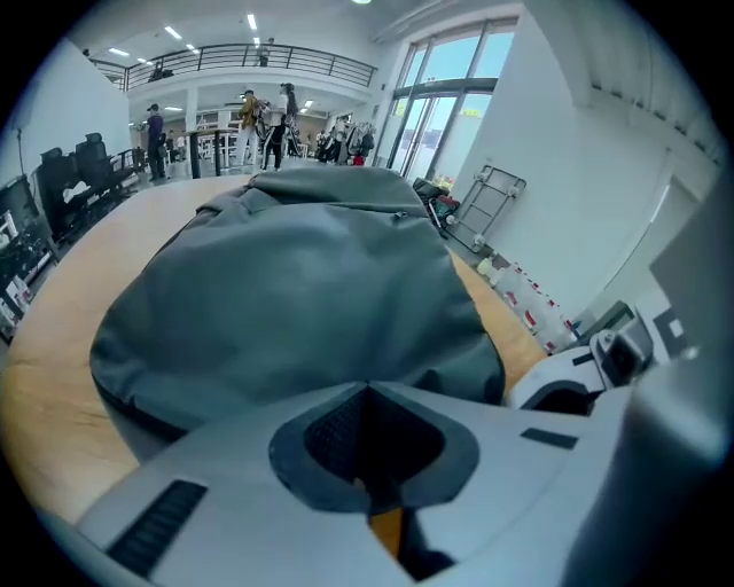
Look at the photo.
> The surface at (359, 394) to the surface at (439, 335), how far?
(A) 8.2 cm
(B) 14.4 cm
A
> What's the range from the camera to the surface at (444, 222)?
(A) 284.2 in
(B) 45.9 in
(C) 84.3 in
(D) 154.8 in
C
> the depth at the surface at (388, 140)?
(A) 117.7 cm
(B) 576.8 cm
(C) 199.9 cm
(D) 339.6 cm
D
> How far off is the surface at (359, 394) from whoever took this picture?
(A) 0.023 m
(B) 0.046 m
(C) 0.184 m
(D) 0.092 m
D
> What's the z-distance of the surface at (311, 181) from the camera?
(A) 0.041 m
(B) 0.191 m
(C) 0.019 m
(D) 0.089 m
B
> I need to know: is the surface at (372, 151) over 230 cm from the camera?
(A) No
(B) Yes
B
